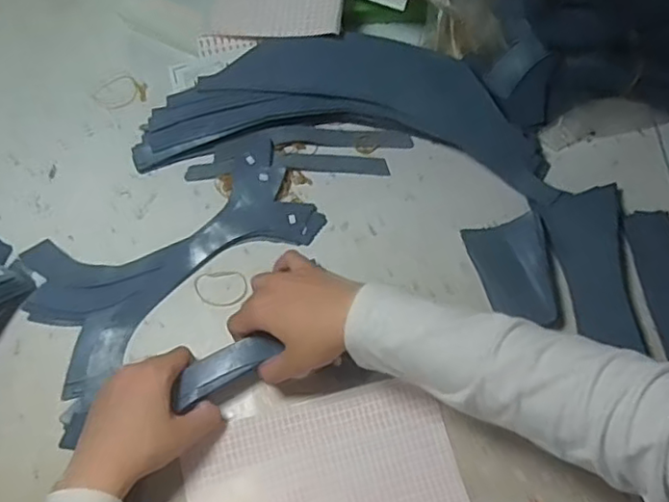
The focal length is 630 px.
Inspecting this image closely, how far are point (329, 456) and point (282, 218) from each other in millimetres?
203

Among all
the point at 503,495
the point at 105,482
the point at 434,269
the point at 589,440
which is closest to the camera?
the point at 589,440

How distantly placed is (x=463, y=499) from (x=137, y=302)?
306 millimetres

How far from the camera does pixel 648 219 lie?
54.7 centimetres

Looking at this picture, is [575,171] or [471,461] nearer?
[471,461]

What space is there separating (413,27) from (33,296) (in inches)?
17.29

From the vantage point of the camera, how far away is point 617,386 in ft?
1.15

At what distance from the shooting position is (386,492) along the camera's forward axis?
48.4cm

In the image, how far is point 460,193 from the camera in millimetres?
578

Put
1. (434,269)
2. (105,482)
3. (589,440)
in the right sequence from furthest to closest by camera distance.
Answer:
(434,269), (105,482), (589,440)

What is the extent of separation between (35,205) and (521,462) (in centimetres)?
47.3

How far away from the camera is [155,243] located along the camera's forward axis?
0.56m

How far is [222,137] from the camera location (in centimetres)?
59.0

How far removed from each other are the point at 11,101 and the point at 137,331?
0.926ft

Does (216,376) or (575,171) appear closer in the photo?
(216,376)

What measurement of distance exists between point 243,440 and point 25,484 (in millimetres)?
167

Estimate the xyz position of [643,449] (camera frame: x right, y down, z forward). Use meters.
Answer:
(0.165, 0.106, 0.342)

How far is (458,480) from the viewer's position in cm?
47.8

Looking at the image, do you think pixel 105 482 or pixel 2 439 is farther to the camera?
pixel 2 439

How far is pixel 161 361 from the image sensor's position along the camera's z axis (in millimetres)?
457

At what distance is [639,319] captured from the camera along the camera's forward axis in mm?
528

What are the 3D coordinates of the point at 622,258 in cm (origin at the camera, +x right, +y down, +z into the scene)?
(24.7, 0.6, 54.7)

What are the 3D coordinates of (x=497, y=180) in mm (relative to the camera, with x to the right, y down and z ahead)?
(147, -64, 574)
